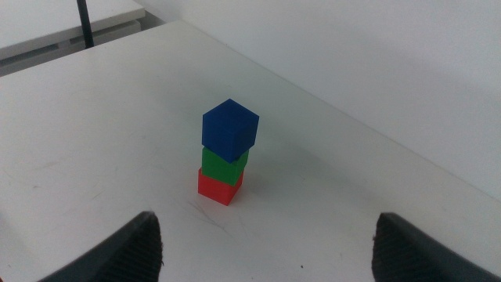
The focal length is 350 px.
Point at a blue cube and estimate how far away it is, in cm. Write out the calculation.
Pixel: (230, 121)
Endpoints: (205, 112), (251, 145)
Apparent size = √((251 − 205)² + (145 − 112)²) = 57 px
Physical size ≈ 7.3 cm
Distance from the camera = focal length × physical size / apparent size = 350 × 7.3 / 57 = 44.8 cm
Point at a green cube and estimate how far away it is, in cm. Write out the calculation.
Pixel: (221, 171)
Endpoints: (202, 165), (243, 168)
Apparent size = √((243 − 202)² + (168 − 165)²) = 41 px
Physical size ≈ 5.7 cm
Distance from the camera = focal length × physical size / apparent size = 350 × 5.7 / 41 = 48.7 cm
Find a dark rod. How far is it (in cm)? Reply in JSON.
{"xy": [89, 34], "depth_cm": 85.4}
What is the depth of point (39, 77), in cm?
68.1
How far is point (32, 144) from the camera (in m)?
0.56
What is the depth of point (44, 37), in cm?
79.6
